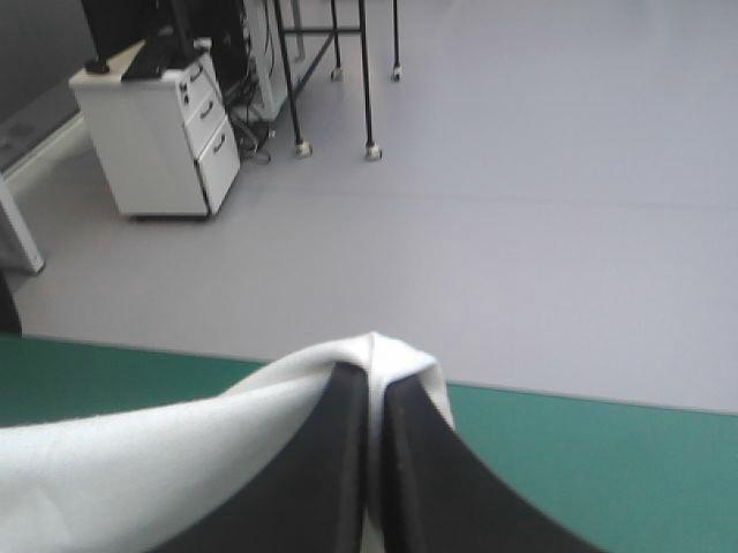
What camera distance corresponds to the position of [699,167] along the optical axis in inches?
94.46

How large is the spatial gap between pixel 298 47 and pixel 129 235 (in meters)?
1.607

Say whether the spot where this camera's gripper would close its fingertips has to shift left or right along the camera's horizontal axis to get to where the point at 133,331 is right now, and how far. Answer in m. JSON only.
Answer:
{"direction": "left", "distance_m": 0.786}

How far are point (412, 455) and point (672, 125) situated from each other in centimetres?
303.4

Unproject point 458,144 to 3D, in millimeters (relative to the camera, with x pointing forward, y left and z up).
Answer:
(2748, -436, 509)

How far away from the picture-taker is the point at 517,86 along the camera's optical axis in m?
3.189

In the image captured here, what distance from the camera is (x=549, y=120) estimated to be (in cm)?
284.3

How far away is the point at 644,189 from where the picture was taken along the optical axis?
231.9 cm

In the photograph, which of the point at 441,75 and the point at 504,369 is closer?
the point at 504,369

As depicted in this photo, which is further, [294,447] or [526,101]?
[526,101]

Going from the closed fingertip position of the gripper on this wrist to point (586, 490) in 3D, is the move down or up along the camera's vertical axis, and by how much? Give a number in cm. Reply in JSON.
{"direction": "down", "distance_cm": 19.8}

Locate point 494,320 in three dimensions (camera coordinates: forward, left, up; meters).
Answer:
(1.813, -0.401, -0.225)

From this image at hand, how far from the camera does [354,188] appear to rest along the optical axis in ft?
8.308

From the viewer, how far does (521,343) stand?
1.726m

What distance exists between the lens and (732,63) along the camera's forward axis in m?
3.171

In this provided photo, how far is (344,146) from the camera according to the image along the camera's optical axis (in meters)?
2.847

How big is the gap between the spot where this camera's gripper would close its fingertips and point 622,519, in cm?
51.4

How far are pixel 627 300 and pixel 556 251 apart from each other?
31.3 cm

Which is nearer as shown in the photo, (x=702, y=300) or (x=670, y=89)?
(x=702, y=300)

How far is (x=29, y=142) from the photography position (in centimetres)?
295.8

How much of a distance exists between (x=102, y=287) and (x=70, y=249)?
1.107ft

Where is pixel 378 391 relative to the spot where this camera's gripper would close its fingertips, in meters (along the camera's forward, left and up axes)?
(-0.019, -0.001, 0.007)

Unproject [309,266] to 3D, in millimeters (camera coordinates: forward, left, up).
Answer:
(2122, 218, -62)

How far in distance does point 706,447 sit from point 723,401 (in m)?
1.126

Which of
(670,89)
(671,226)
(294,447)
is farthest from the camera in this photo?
(670,89)

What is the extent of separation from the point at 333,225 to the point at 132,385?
165.2cm

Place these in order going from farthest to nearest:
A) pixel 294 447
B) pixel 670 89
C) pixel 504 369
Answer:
pixel 670 89, pixel 504 369, pixel 294 447
